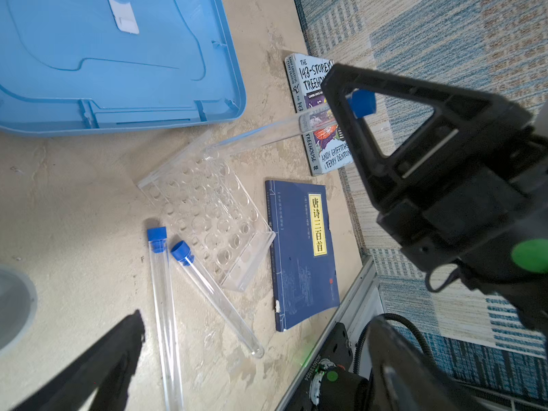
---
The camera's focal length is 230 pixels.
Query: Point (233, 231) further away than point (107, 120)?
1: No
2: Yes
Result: 2: Yes
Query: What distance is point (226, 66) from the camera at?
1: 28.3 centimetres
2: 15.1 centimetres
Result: 1: 28.3 centimetres
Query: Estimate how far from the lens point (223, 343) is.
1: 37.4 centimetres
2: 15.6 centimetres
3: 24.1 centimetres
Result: 3: 24.1 centimetres
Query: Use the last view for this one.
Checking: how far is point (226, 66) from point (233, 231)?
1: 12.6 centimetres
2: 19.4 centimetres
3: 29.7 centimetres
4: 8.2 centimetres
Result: 2: 19.4 centimetres
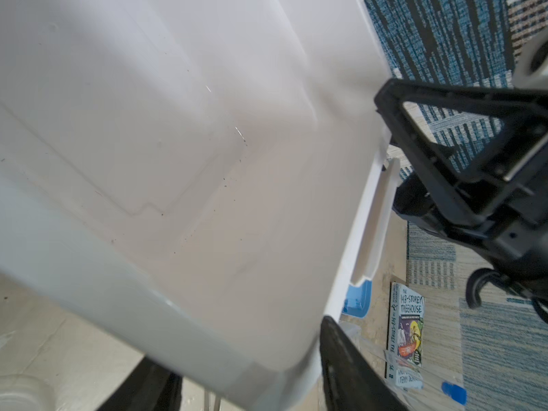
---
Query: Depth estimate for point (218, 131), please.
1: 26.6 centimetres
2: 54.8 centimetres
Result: 1: 26.6 centimetres
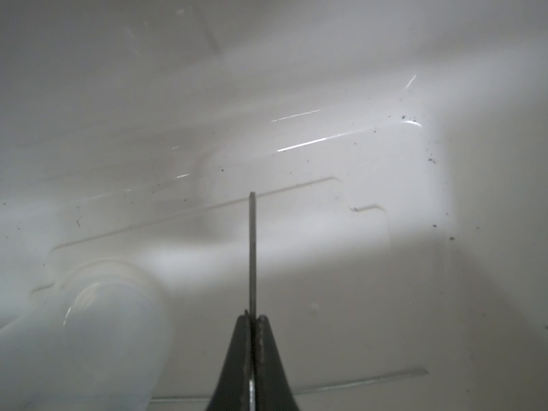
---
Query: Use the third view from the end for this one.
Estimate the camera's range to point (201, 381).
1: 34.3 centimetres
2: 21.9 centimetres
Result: 2: 21.9 centimetres
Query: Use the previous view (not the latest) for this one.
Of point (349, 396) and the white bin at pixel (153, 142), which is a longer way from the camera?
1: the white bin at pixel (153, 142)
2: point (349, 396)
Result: 1: the white bin at pixel (153, 142)
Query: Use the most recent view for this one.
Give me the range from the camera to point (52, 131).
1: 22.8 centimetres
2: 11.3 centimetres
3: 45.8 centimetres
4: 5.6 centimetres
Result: 2: 11.3 centimetres
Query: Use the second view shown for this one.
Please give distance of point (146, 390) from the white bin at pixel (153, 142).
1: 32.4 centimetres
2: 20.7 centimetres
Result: 2: 20.7 centimetres
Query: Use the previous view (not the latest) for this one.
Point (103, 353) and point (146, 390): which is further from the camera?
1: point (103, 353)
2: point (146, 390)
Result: 1: point (103, 353)
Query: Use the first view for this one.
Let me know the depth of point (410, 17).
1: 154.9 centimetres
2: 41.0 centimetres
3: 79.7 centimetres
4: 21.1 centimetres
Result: 2: 41.0 centimetres
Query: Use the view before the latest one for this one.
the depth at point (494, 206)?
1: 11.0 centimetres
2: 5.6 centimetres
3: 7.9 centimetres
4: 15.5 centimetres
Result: 1: 11.0 centimetres
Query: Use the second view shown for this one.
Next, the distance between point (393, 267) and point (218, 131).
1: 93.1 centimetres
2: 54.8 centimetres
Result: 2: 54.8 centimetres
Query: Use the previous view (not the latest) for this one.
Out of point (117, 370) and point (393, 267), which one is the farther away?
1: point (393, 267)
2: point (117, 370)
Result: 1: point (393, 267)
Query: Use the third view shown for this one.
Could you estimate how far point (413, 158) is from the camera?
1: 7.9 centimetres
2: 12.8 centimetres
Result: 2: 12.8 centimetres
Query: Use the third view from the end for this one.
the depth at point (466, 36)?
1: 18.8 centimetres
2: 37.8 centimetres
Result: 2: 37.8 centimetres
